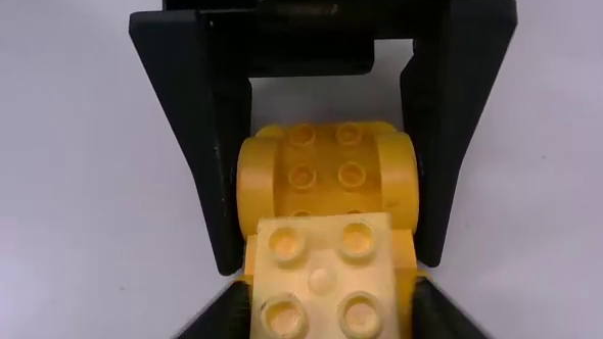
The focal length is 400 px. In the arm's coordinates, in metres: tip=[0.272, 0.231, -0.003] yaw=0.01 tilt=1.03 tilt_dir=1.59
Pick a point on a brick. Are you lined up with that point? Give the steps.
Brick: pixel (322, 315)
Where the gripper would land, going straight down: (331, 302)
Error right in the picture ~ -0.002 m
Error up in the picture ~ -0.004 m
Picture right, in the arm's axes = (cos(yaw), sin(yaw)) = (cos(0.01), sin(0.01)) = (1.000, 0.010)
Picture up, in the arm's axes = (-sin(yaw), cos(yaw)) = (-0.010, 1.000)
Move = error right * picture right + error up * picture up = -0.002 * (1.000, 0.010) + (-0.004) * (-0.010, 1.000) = (-0.002, -0.004) m
Goal = tip + move = (0.272, 0.231) + (-0.002, -0.004) = (0.270, 0.227) m
Length of the move = sqrt((-0.002)**2 + (-0.004)**2) = 0.004 m
Lined up (within 0.02 m)? 0.004 < 0.02, so yes
